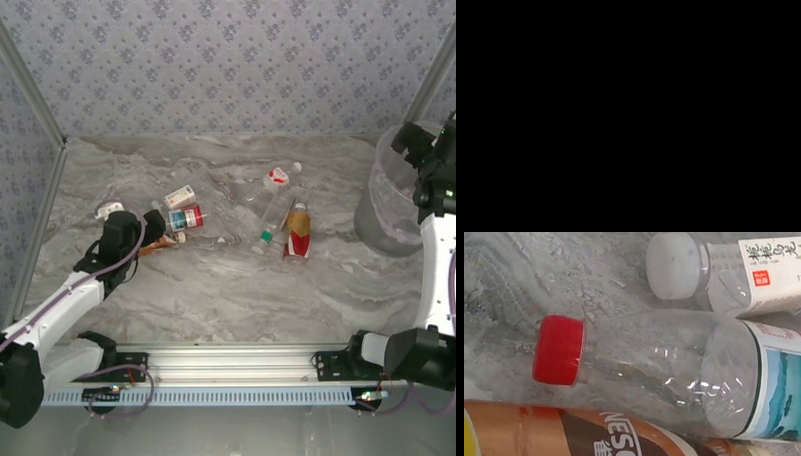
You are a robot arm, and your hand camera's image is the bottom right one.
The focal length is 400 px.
Q: The white-cap bottle seen at column 749, row 274 right of the gripper? Reply YES or NO.
A: YES
Q: Is the red-cap bottle seen at column 744, row 379 to the gripper's left or to its right?
A: My answer: right.
Q: How far forward of the tool tip is the red-cap bottle seen at column 744, row 379, along the tool axis?
A: Looks like 8.3 centimetres.
